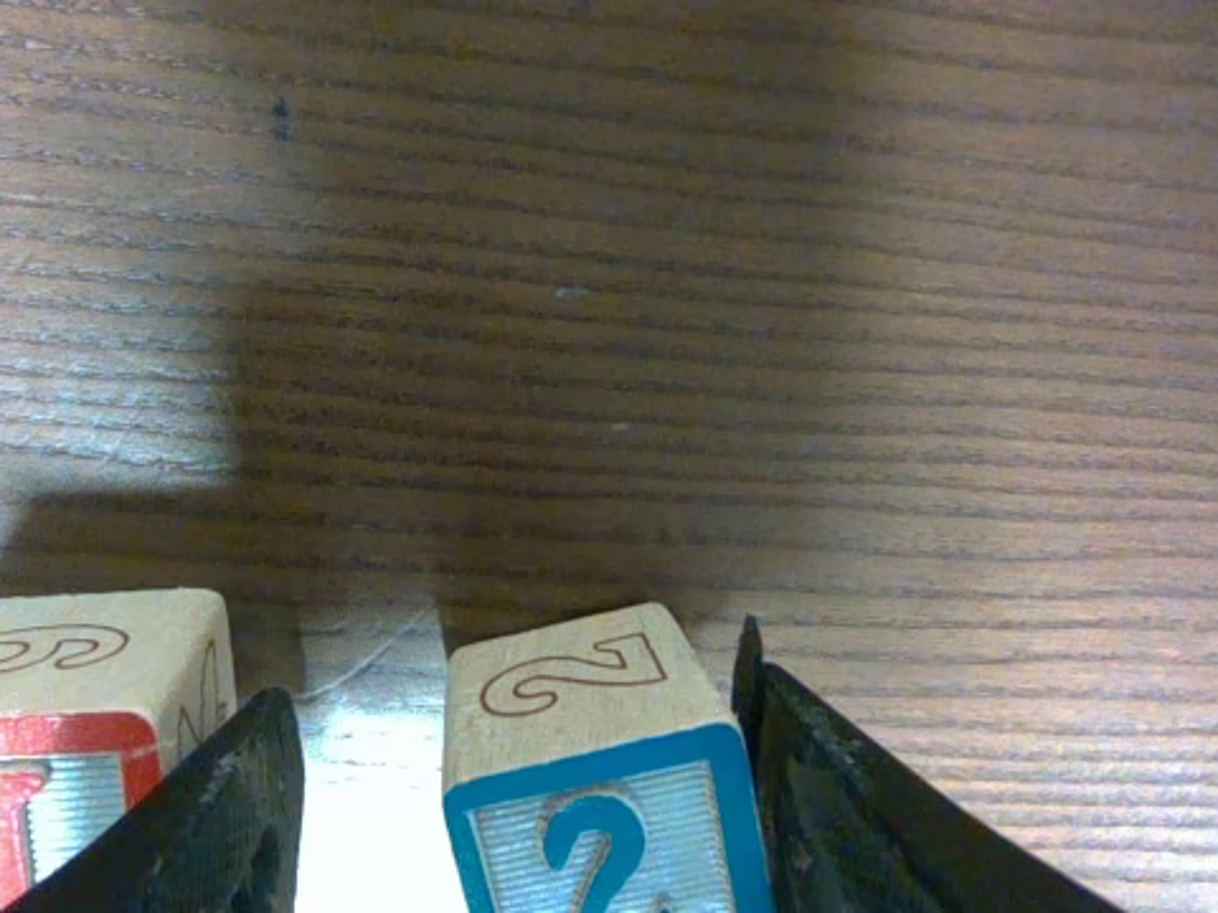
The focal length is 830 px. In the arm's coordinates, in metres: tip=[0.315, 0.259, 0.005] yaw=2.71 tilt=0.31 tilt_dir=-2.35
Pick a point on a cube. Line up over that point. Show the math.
Cube: at (597, 777)
Going straight down, the gripper lands at: (500, 755)
Offset right in the picture: about 0.007 m
Offset up in the picture: about 0.007 m (measured in the arm's xy plane; from this camera angle, the point appears below the landing spot)
Picture right, in the arm's axes = (cos(yaw), sin(yaw)) = (cos(2.71), sin(2.71)) = (-0.908, 0.418)
Picture up, in the arm's axes = (-sin(yaw), cos(yaw)) = (-0.418, -0.908)
Move = offset right * picture right + offset up * picture up = 0.007 * (-0.908, 0.418) + 0.007 * (-0.418, -0.908) = (-0.009, -0.003) m
New position = tip + move = (0.315, 0.259) + (-0.009, -0.003) = (0.306, 0.256) m
Length of the move = sqrt((-0.009)^2 + (-0.003)^2) = 0.009 m
Lined up before the move (within 0.02 m)? 0.009 < 0.02, so yes
